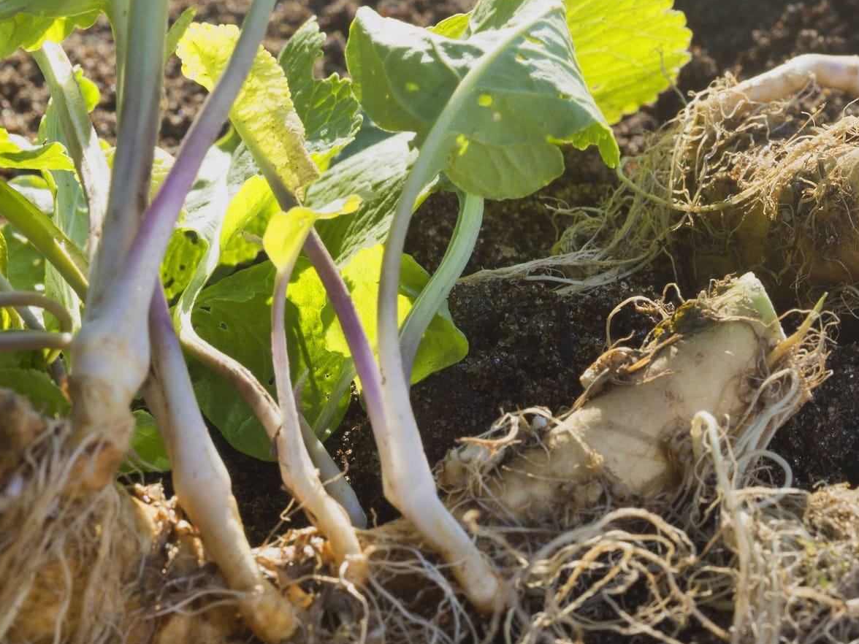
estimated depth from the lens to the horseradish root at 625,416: 38.9 cm
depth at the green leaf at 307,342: 42.3 cm
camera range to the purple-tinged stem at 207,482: 35.0 cm
